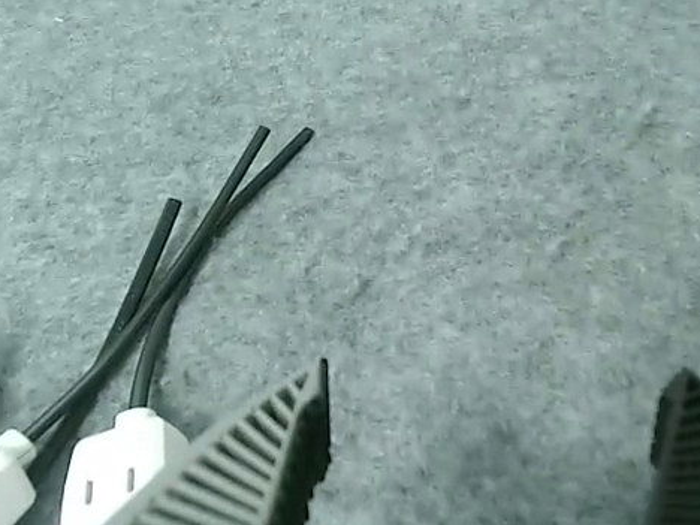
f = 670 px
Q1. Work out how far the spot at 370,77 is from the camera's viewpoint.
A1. ~10.4 in.

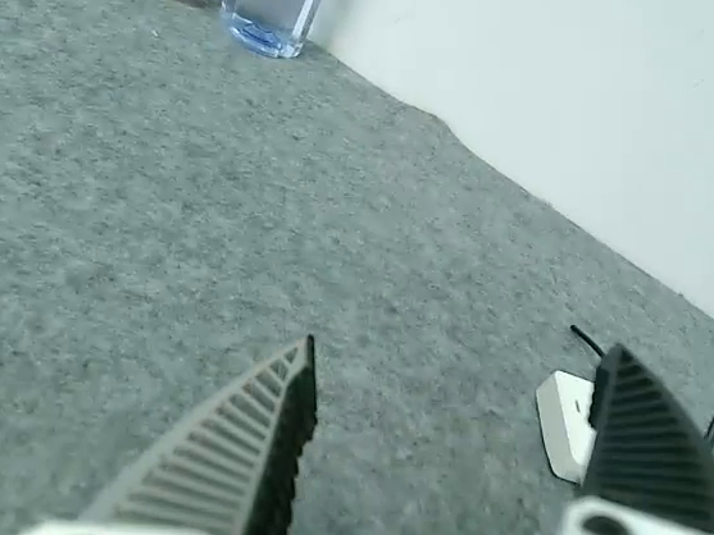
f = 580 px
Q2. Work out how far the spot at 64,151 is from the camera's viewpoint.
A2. ~10.0 in.

